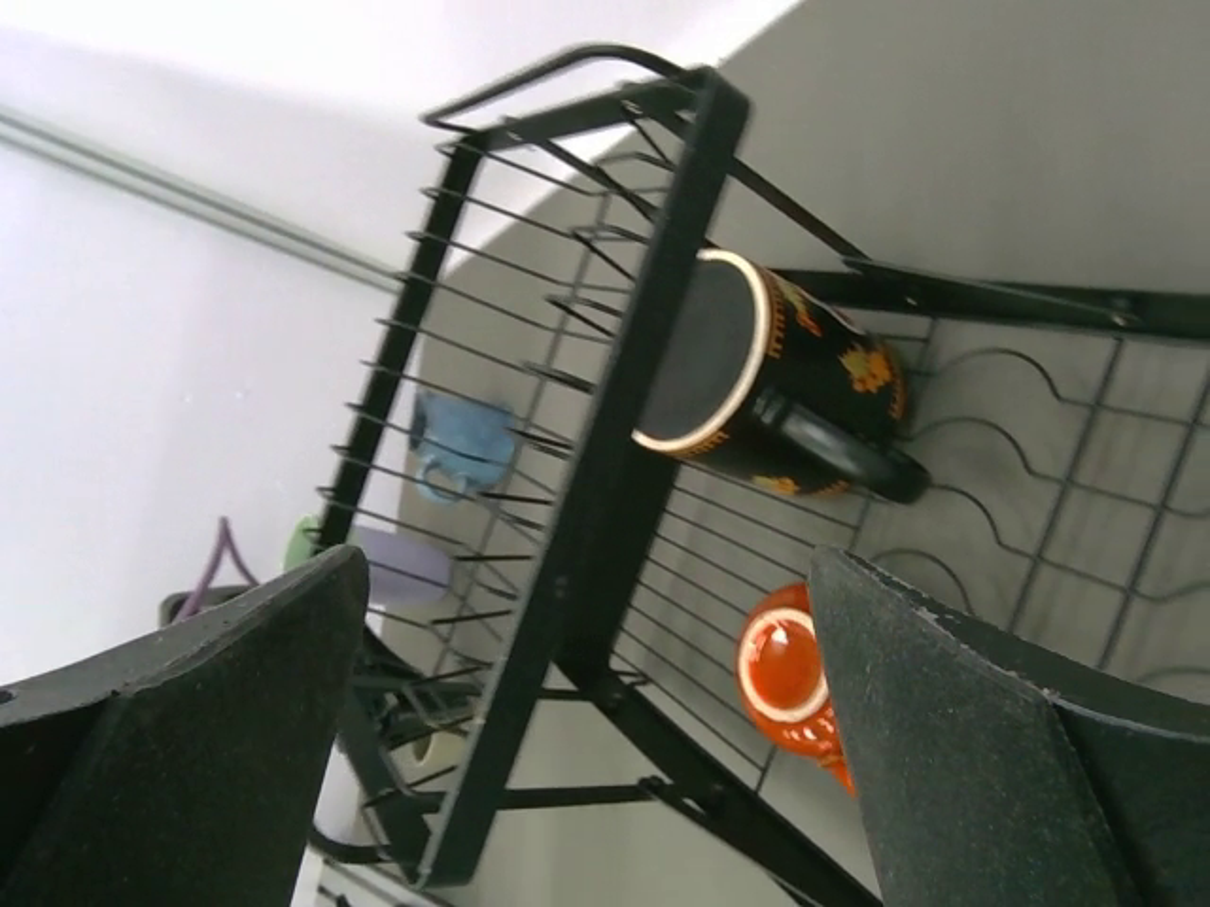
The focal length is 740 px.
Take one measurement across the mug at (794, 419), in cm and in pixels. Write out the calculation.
Physical size ≈ 9.6 cm
Edge pixels: (769, 489), (835, 309)
Size in the image = sqrt((835 - 769)^2 + (489 - 309)^2) = 192 px
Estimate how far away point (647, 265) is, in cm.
21.3
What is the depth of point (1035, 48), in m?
0.402
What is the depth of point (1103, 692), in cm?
7.8
